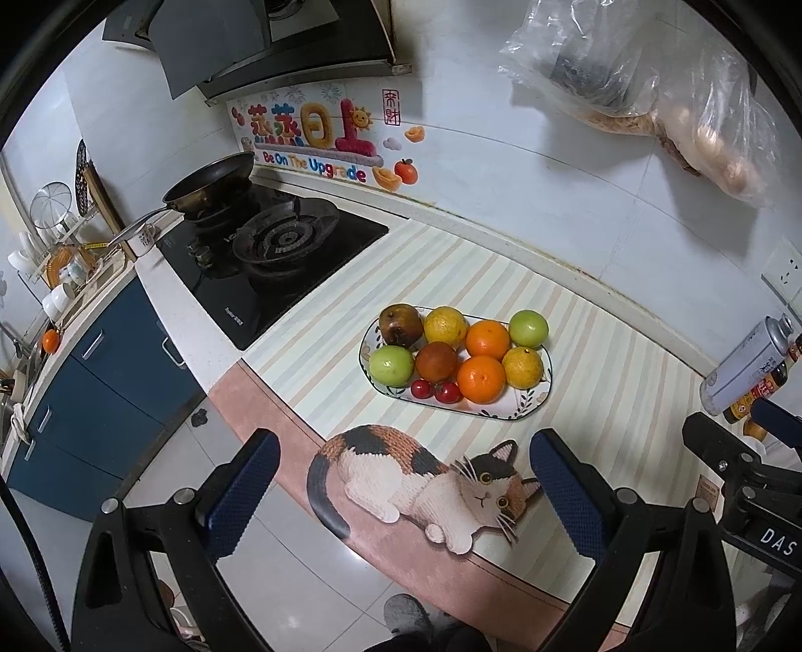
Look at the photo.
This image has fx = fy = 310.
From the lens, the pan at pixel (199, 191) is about 60.7 centimetres away.
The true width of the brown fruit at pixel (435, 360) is 5.3 centimetres.
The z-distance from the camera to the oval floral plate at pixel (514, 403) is 39.6 centimetres.
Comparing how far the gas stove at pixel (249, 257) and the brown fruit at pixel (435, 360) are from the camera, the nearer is the brown fruit.
